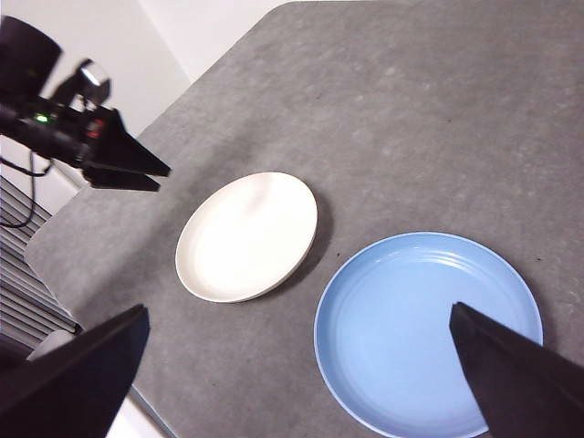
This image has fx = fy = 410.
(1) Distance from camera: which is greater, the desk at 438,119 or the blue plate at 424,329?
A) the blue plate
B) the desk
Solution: B
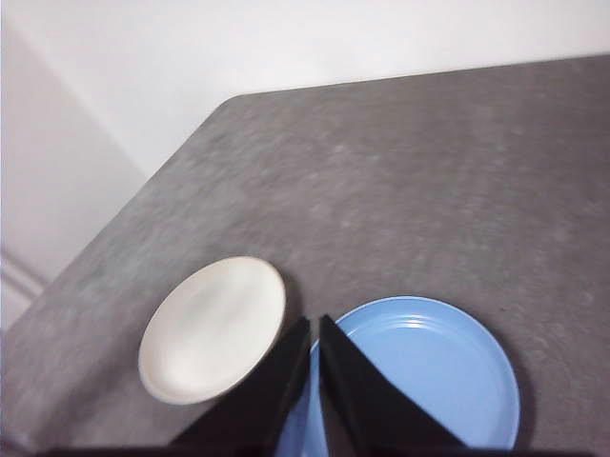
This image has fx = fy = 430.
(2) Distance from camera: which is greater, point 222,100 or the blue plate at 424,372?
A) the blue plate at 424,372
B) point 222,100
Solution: B
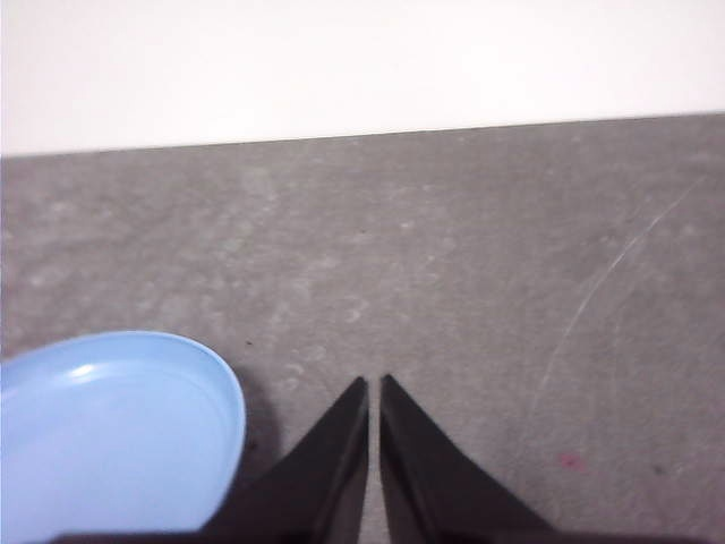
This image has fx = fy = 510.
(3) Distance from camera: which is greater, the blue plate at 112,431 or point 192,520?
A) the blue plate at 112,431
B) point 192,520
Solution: A
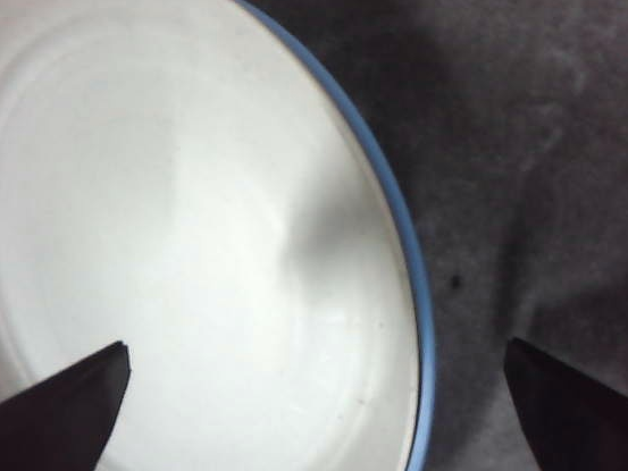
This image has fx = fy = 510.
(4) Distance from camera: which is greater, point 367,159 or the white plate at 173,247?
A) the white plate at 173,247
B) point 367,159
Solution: A
